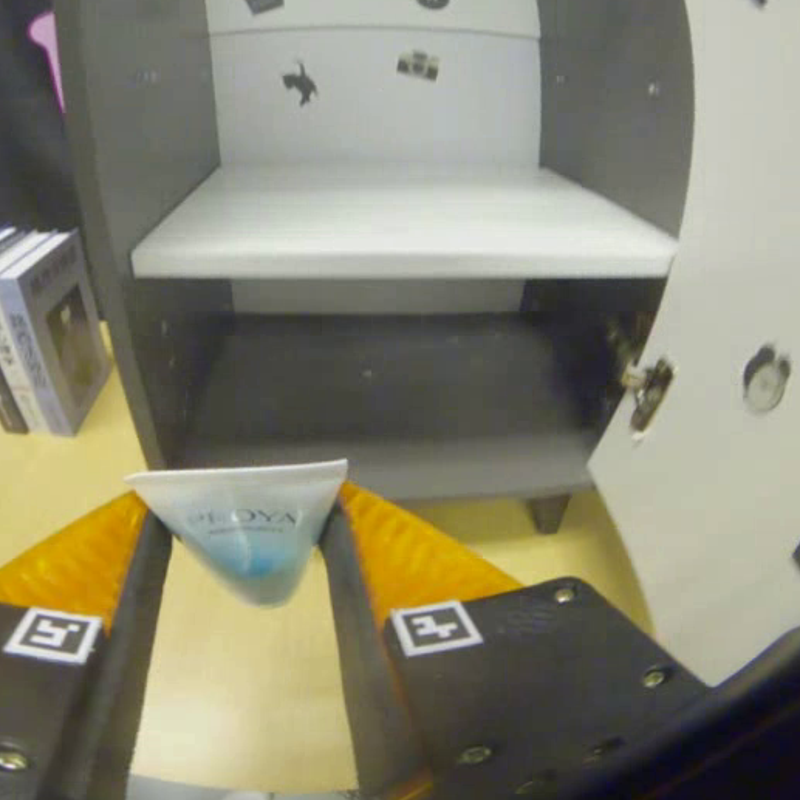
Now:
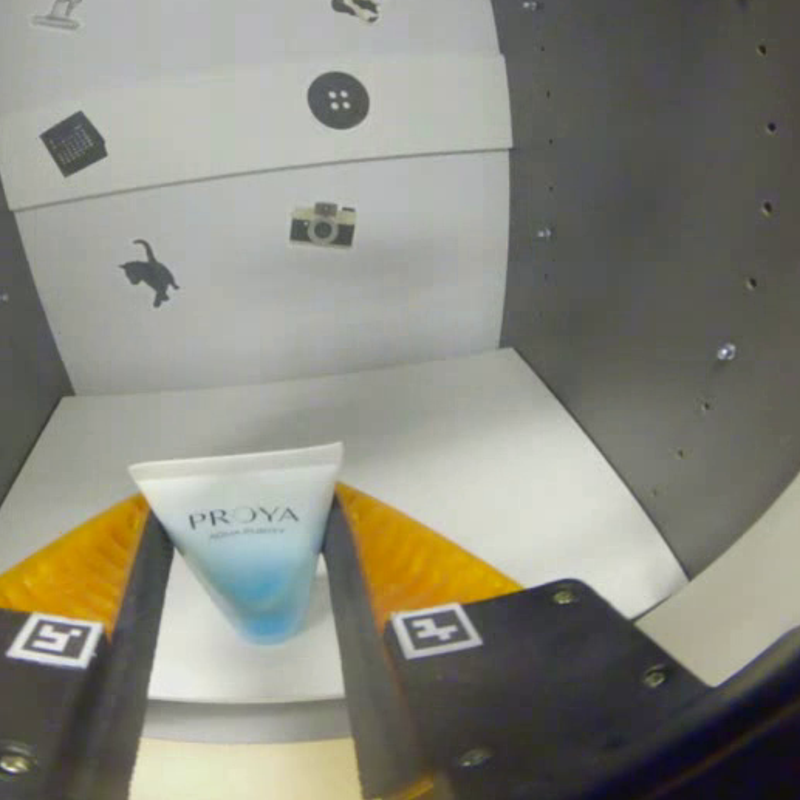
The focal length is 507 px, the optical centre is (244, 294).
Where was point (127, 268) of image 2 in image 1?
[285, 78]
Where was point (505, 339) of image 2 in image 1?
[542, 158]
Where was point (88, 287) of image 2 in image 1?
[256, 88]
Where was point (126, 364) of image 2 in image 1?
[273, 144]
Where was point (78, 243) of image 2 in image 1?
[253, 58]
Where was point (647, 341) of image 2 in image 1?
[612, 108]
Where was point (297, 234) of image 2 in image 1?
[401, 68]
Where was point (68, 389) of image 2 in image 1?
[220, 162]
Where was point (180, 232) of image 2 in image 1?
[324, 59]
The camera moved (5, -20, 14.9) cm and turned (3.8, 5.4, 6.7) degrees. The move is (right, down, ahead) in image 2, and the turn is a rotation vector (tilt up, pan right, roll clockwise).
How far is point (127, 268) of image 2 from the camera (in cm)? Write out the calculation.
In image 1: (285, 78)
Lens distortion: too large to triangulate
Depth ≈ 34.4 cm
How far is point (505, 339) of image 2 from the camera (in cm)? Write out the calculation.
In image 1: (542, 158)
Lens distortion: too large to triangulate
Depth ≈ 34.7 cm
